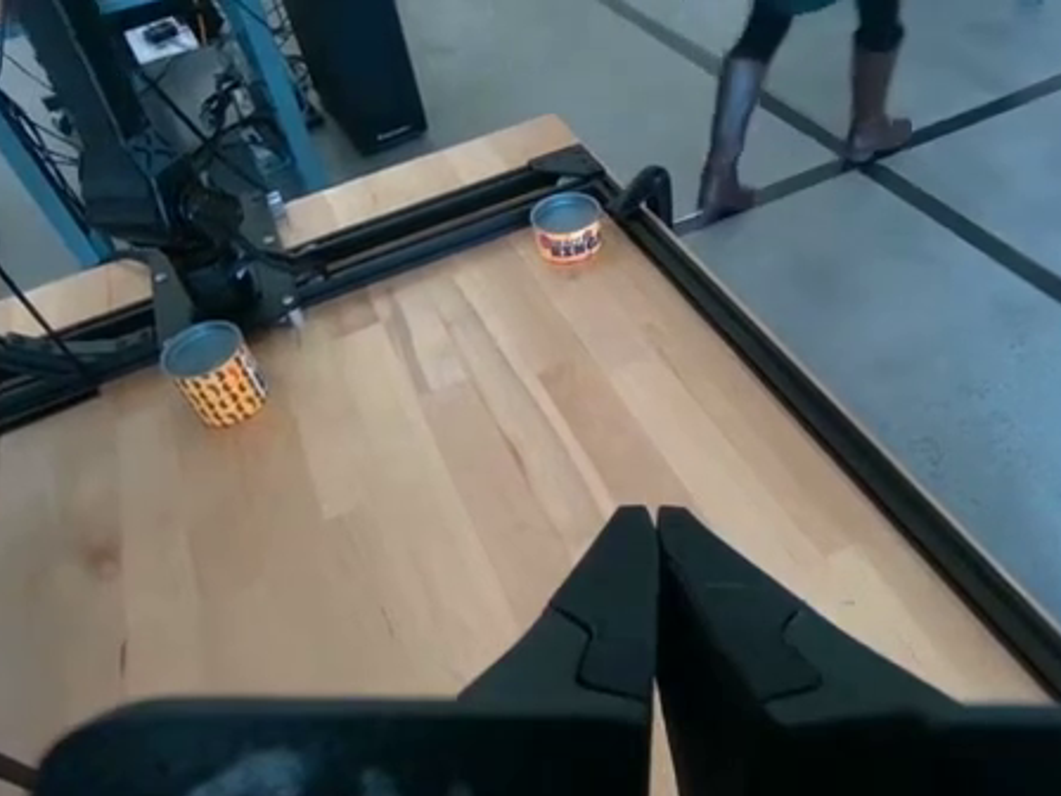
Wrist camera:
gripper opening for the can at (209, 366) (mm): 60
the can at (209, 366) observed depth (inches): 23
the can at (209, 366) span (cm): 9
